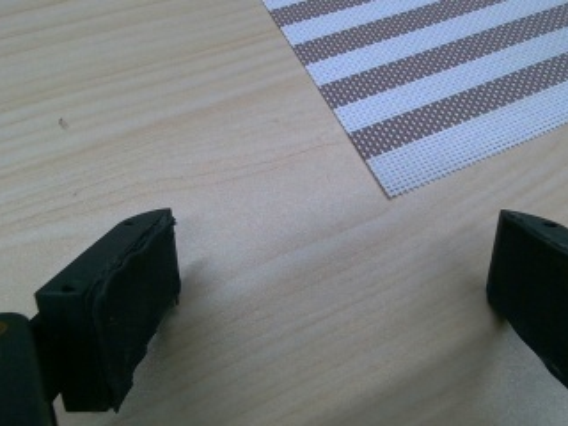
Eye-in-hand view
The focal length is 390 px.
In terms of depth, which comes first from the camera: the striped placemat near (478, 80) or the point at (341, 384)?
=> It looks like the point at (341, 384) is nearer.
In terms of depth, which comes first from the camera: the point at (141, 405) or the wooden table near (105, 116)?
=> It looks like the point at (141, 405) is nearer.
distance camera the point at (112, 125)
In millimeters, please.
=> 131 mm or so.
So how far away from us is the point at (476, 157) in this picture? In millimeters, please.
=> Estimated at 118 mm.
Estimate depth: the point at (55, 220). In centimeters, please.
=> 11.5 cm or so.
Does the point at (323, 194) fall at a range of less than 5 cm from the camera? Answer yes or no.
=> no
